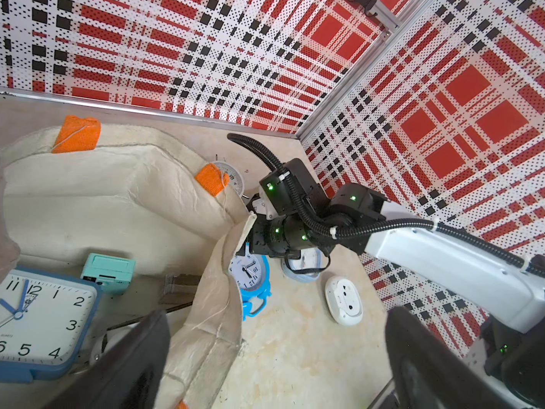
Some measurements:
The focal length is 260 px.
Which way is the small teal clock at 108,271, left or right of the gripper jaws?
Left.
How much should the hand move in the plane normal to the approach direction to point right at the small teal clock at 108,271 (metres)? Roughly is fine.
Left: 0.23 metres; down: 0.18 metres.
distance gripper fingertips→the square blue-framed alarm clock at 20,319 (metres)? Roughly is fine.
~0.38 metres.
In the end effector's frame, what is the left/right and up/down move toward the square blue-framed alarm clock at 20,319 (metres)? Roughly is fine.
Left: 0.30 metres; down: 0.19 metres.
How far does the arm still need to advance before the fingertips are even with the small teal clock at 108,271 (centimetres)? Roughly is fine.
~20 centimetres.
